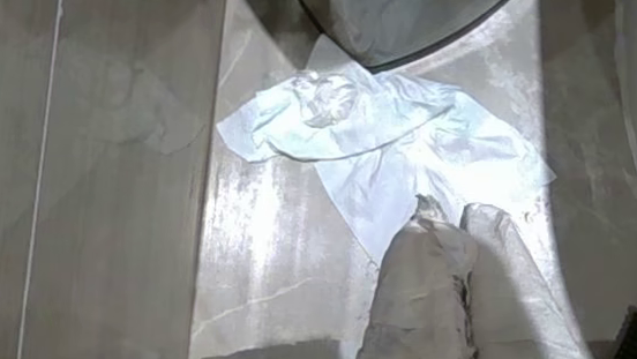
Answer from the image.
Comparing how far the floor tissue located at <382, 148> and pixel <90, 321> are from the camera, the nearer is pixel <90, 321>.
The range from the camera to pixel <323, 178> is 646 millimeters.
The camera depth at pixel <117, 334> is 483 millimeters.
The range from the camera to pixel <275, 0> is 681 millimeters.
The real-world distance between pixel <90, 321> and the floor tissue located at <382, 148> is approximately 292 millimeters.
The distance of pixel <323, 178> from pixel <117, 334> is about 233 millimeters.
